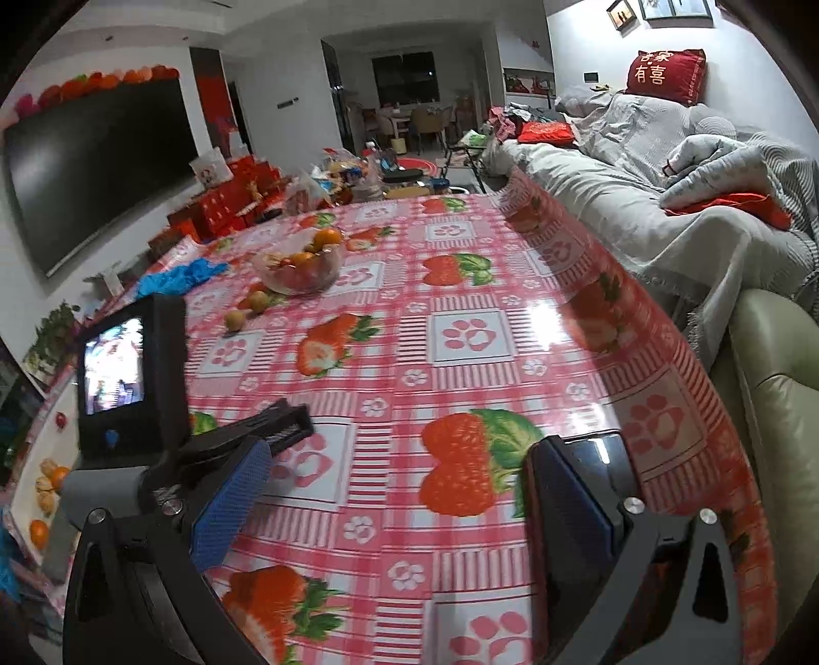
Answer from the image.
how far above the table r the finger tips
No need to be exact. I'd estimate 7 cm.
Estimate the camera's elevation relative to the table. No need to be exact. It's 19 cm up.
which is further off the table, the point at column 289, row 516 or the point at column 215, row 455 The point at column 215, row 455 is higher.
